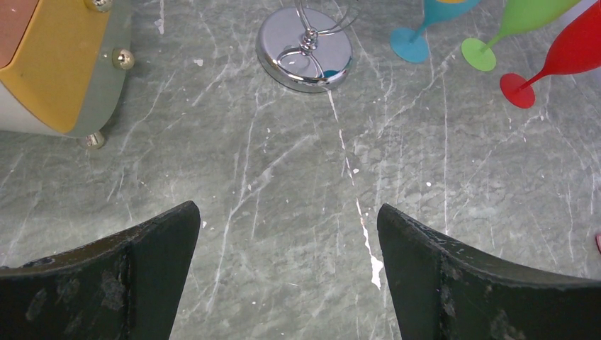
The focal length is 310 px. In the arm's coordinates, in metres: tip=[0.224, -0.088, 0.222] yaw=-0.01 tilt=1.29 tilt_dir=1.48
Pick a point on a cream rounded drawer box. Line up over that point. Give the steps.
Cream rounded drawer box: pixel (65, 37)
Going straight down, the gripper lands at: (245, 258)
Offset right in the picture ~ -0.160 m
Offset up in the picture ~ 0.140 m
Picture right, in the arm's axes = (cos(yaw), sin(yaw)) = (cos(-0.01), sin(-0.01)) = (1.000, -0.010)
Picture up, in the arm's axes = (-sin(yaw), cos(yaw)) = (0.010, 1.000)
Move = offset right * picture right + offset up * picture up = -0.160 * (1.000, -0.010) + 0.140 * (0.010, 1.000) = (-0.159, 0.142) m
Goal = tip + move = (0.224, -0.088) + (-0.159, 0.142) = (0.065, 0.054) m
Length of the move = sqrt((-0.159)**2 + 0.142**2) = 0.213 m
Lined up before the move (within 0.02 m)? 0.213 >= 0.02, so no
